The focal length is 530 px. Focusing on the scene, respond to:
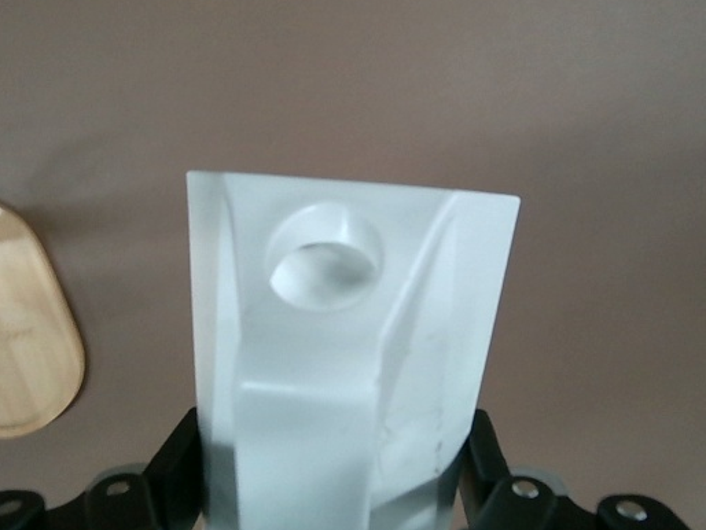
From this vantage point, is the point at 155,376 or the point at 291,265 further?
the point at 155,376

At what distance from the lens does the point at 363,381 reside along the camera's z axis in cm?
10.3

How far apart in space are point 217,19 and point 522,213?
13.17 inches

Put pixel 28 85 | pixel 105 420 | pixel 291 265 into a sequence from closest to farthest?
pixel 291 265, pixel 28 85, pixel 105 420

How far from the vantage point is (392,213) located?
0.365 feet

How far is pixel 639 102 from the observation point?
0.51 meters

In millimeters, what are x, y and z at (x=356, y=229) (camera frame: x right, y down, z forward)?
(1, -7, 110)

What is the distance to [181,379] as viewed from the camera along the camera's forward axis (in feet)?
1.67

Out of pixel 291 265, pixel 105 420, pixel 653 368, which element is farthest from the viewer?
pixel 653 368

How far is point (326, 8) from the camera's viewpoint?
0.47 metres

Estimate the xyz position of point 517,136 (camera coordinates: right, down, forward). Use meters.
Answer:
(0.159, -0.124, 0.506)

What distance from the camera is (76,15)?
1.465ft

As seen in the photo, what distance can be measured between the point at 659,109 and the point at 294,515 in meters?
0.56

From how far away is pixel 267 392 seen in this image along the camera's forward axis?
0.10 meters

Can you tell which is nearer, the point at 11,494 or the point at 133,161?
the point at 11,494

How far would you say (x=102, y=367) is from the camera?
19.67 inches

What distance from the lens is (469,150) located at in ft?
1.65

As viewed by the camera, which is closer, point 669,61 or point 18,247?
point 18,247

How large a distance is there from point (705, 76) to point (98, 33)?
1.892 ft

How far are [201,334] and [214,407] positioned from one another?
0.056 feet

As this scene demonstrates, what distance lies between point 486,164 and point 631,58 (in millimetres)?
179

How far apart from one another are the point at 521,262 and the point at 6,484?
0.53 meters

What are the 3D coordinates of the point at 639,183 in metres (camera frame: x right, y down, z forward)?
(0.292, -0.083, 0.528)
